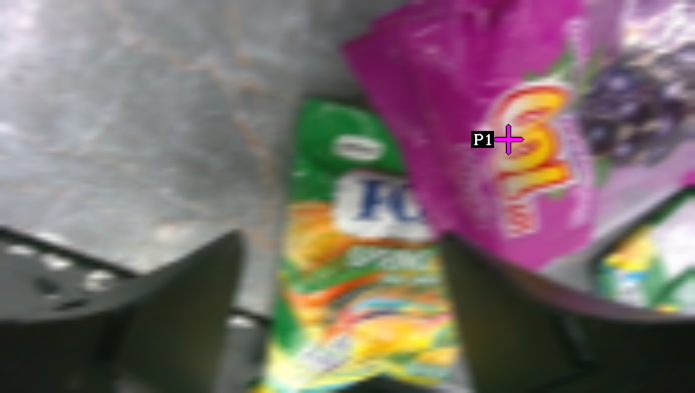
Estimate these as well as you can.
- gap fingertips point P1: 0.07 meters.
